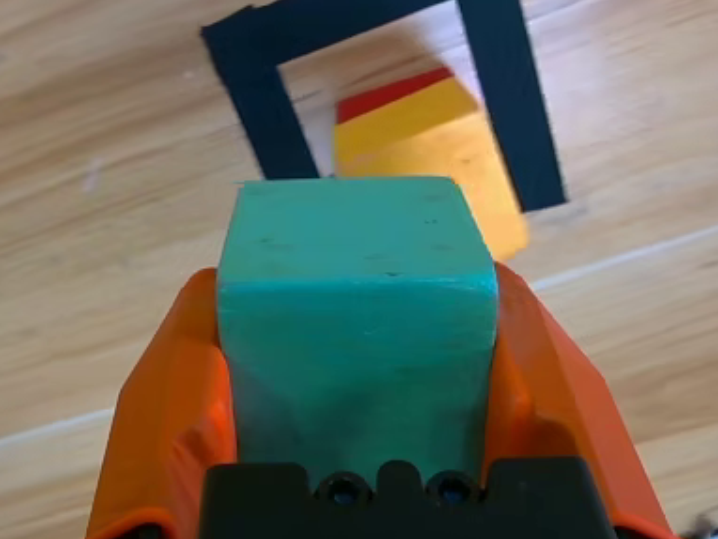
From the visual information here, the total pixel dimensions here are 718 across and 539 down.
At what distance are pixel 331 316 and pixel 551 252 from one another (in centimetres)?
19.6

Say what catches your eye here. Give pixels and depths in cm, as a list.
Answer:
- green cube [352,310]: 10.3 cm

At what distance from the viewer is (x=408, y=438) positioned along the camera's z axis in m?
0.116

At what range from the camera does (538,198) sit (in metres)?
0.274

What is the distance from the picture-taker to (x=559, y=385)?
0.100 meters

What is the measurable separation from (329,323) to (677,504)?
0.294 m

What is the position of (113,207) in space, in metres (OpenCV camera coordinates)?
(-0.091, -0.023, 0.269)

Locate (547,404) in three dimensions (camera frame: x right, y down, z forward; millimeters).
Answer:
(24, 17, 97)

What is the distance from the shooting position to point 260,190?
0.125 meters

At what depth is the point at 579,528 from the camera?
0.071m

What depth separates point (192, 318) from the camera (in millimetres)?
115

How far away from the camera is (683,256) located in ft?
0.938

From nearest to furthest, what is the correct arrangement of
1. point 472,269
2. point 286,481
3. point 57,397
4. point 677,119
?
point 286,481, point 472,269, point 677,119, point 57,397

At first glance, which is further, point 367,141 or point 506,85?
point 506,85

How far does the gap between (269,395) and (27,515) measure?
282 millimetres

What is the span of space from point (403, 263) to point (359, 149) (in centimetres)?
9.3

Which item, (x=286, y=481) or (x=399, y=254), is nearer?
(x=286, y=481)

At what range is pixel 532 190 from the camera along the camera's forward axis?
0.893 feet
